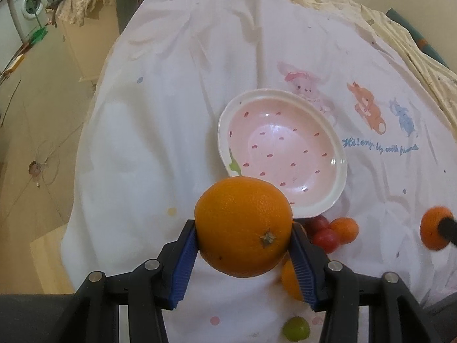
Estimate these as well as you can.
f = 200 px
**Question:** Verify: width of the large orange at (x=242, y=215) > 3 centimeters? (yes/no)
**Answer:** Yes

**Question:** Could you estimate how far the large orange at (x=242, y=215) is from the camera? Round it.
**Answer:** In camera coordinates, the large orange at (x=242, y=215) has a depth of 10 centimeters.

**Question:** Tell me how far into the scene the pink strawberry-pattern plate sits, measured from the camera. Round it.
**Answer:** The pink strawberry-pattern plate sits 29 centimeters from the camera.

